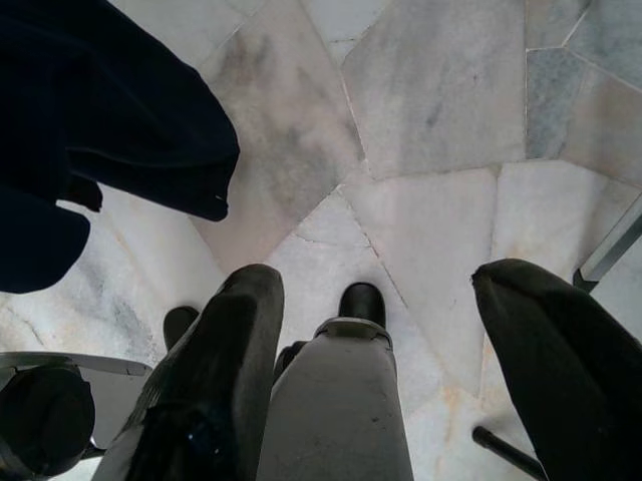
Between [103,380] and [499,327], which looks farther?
[103,380]

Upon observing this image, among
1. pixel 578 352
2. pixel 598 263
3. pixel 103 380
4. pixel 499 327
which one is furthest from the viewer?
pixel 598 263

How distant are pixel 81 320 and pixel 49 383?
441 mm

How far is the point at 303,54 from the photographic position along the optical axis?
0.669 meters

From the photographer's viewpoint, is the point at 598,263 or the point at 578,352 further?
the point at 598,263

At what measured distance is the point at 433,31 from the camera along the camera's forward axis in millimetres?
648

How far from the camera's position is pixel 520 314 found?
0.262 ft

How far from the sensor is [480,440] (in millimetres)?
600

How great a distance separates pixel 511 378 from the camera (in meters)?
0.086

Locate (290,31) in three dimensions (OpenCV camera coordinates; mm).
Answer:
(-54, -336, 674)

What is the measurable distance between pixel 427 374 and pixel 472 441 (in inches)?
4.69

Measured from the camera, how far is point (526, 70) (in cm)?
63.3

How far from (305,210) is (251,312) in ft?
1.942

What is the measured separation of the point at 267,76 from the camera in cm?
67.5

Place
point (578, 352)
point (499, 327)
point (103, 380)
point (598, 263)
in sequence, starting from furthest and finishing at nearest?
point (598, 263), point (103, 380), point (499, 327), point (578, 352)

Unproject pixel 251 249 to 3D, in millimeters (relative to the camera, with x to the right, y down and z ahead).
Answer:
(-116, 22, 667)

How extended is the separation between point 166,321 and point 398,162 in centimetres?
45.0

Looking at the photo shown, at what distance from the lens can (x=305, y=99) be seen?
2.184ft

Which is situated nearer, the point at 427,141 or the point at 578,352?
the point at 578,352

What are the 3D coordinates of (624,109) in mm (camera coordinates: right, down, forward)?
(454, -190, 620)

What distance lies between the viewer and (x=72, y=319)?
696mm

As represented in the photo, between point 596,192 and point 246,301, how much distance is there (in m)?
0.698

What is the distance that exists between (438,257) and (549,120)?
0.268 m
